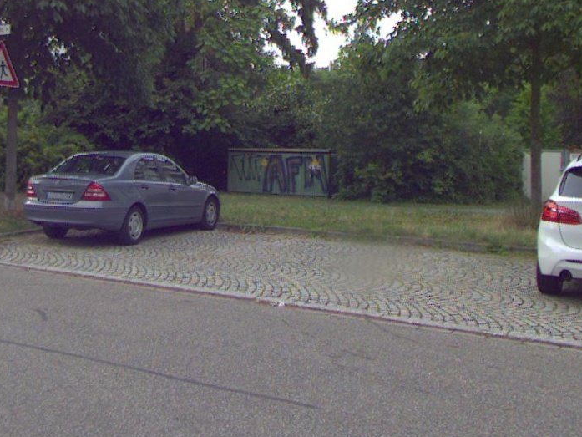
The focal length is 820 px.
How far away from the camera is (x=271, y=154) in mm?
25405

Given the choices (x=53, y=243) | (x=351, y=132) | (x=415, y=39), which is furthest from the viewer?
(x=351, y=132)

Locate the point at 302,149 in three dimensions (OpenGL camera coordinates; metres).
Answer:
(0.30, 1.98, -24.96)

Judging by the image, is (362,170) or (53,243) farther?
(362,170)

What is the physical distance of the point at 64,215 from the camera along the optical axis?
39.5ft

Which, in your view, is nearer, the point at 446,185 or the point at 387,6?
the point at 387,6

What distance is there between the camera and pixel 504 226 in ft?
45.5

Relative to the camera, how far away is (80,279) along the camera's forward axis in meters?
9.36

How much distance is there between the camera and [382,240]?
13.7 m

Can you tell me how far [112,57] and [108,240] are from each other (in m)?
4.29

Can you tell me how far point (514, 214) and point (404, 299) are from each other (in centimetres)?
689

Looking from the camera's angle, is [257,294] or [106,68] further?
[106,68]

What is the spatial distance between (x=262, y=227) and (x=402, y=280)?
513cm

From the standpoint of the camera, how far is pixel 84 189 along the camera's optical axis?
39.5 ft

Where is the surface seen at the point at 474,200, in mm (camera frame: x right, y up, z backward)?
(4675, 509, -22743)

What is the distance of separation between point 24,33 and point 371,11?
713 centimetres

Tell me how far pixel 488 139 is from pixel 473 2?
35.1 feet

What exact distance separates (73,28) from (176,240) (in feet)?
15.2

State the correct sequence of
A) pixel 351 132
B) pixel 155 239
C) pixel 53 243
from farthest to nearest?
pixel 351 132 > pixel 155 239 > pixel 53 243

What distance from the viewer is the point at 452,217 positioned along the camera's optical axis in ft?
56.5

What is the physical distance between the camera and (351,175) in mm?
23425

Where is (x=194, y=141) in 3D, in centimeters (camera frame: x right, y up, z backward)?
(-305, 232, -2572)

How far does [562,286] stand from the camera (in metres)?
10.3
